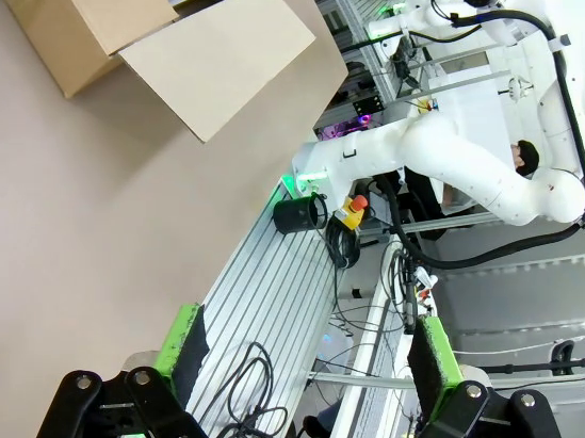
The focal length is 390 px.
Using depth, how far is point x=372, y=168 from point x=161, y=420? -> approximately 839 mm
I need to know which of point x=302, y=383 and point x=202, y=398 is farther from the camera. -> point x=302, y=383
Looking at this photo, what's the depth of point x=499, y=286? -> approximately 2241 mm
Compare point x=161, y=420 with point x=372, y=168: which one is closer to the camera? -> point x=161, y=420
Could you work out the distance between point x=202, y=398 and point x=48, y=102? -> approximately 497 mm
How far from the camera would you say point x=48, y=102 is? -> approximately 347 mm
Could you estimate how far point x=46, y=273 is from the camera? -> approximately 328 mm
